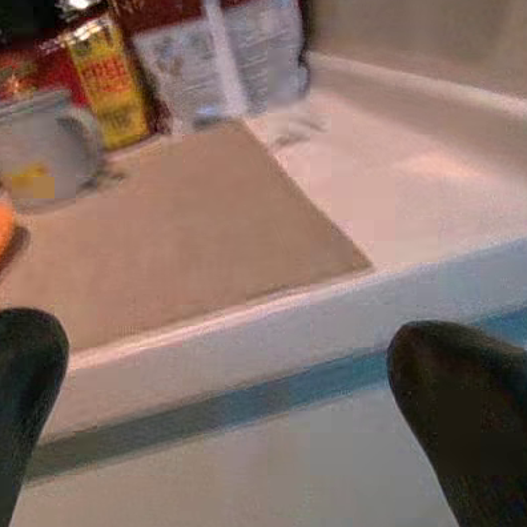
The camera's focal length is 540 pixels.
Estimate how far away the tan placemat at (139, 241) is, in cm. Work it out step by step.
Physical size ≈ 17.3 cm
Endpoints: (34, 271), (303, 195)
Size in pixels = sqrt((303 - 34)^2 + (271 - 195)^2) = 280 px
Depth = focal length * physical size / size in pixels = 540 * 17.3 / 280 = 33.4 cm
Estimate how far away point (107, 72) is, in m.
0.53
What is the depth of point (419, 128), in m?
0.37
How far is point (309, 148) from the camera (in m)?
0.40
